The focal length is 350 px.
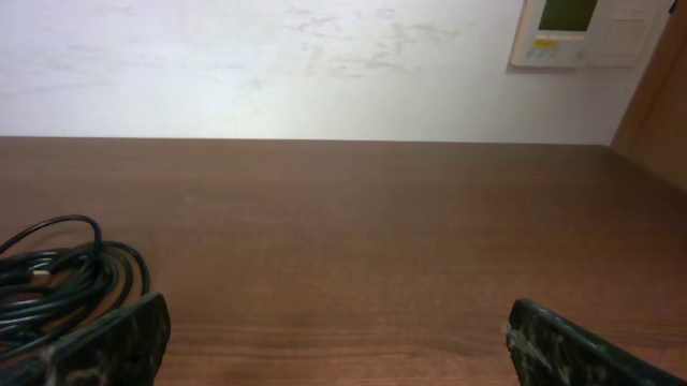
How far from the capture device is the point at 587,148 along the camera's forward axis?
64.3 cm

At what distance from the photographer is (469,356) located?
0.27 metres

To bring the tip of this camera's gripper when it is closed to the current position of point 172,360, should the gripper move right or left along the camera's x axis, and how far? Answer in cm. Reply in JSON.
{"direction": "left", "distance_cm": 12.5}

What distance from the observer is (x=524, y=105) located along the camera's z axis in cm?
61.0

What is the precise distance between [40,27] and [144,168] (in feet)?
0.84

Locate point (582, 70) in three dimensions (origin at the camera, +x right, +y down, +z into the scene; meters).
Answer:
(0.408, -0.205, 0.582)

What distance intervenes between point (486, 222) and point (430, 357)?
0.21 metres

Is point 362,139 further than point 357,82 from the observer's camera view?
Yes

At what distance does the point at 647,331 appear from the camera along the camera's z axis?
29.7 cm

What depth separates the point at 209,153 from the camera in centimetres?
56.1

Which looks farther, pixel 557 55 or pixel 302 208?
pixel 557 55

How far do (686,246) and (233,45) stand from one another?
65.0 cm

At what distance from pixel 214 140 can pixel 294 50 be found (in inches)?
8.15

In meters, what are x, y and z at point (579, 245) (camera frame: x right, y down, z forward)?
(0.273, 0.061, 0.396)

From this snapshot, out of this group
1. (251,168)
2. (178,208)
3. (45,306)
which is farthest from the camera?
(251,168)

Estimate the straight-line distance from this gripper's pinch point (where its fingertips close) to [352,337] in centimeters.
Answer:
20.5

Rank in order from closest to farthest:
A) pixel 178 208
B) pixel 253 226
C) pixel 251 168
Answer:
pixel 253 226 < pixel 178 208 < pixel 251 168

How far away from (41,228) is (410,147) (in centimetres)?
52.5

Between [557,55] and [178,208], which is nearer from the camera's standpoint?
[178,208]

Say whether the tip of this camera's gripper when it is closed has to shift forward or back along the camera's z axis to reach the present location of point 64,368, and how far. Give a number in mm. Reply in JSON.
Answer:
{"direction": "back", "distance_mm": 34}

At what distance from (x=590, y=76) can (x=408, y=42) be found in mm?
326

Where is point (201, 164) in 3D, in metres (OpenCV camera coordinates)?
(-0.211, -0.041, 0.527)

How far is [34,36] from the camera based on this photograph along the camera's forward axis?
0.51 metres

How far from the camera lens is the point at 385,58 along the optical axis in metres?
0.56

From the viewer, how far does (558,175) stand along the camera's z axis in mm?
546

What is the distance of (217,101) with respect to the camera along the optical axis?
57.8cm

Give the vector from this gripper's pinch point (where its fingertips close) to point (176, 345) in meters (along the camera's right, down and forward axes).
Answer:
(-0.127, 0.085, 0.175)
